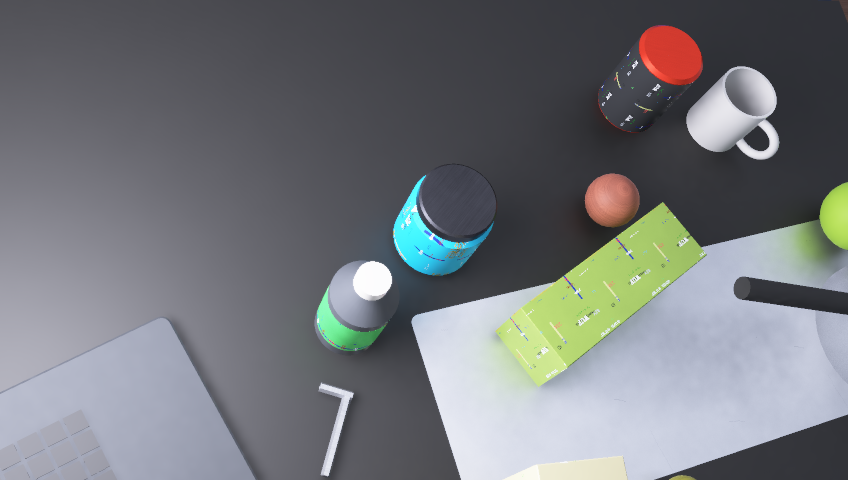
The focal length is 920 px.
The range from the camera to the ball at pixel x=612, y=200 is 941 millimeters.
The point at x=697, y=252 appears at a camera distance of 916 millimeters.
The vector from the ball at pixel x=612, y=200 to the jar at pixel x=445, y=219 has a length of 207 millimeters.
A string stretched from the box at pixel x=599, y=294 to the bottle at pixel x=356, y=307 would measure 243 millimeters.
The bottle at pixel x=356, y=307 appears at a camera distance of 771 millimeters.
